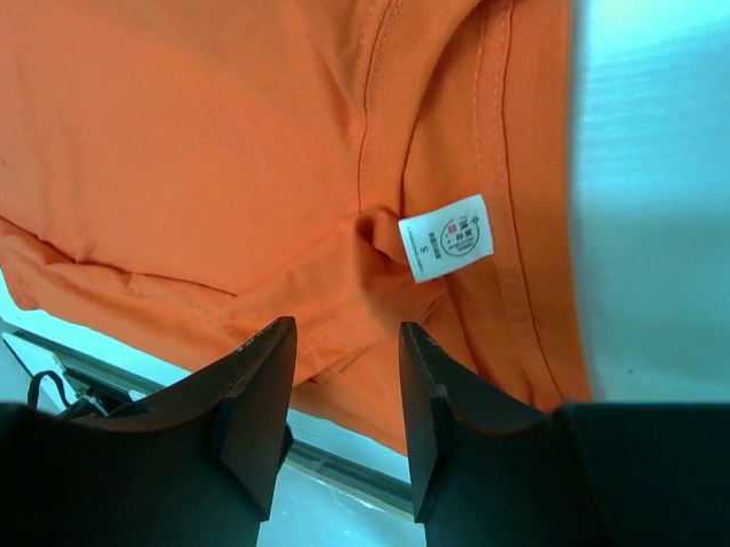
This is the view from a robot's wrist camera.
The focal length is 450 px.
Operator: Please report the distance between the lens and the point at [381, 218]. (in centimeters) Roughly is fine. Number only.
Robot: 18
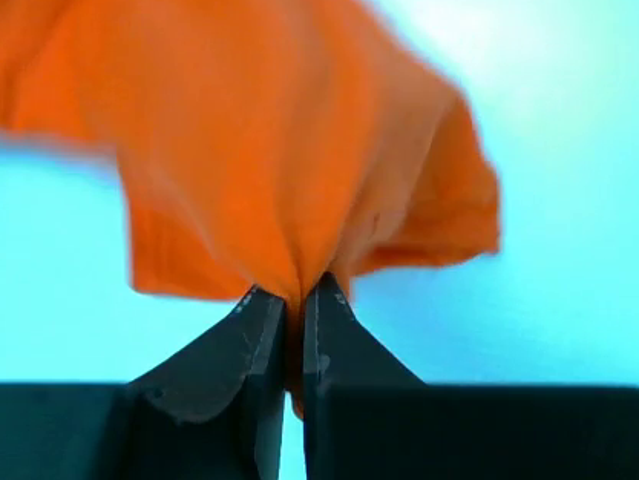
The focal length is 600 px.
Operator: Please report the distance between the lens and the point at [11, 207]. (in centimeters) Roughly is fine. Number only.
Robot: 39
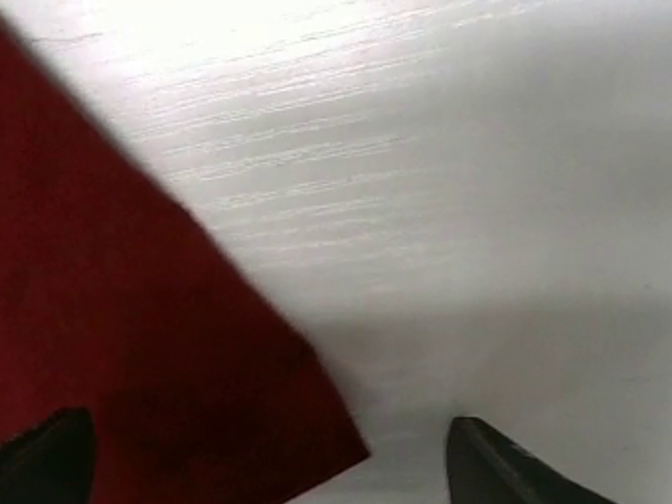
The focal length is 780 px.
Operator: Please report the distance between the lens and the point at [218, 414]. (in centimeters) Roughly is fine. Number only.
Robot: 16
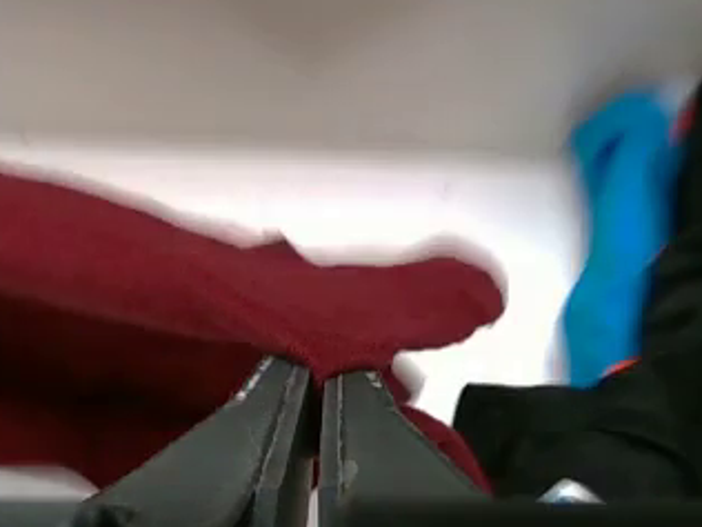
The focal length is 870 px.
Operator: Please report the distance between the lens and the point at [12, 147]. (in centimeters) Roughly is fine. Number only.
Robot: 65
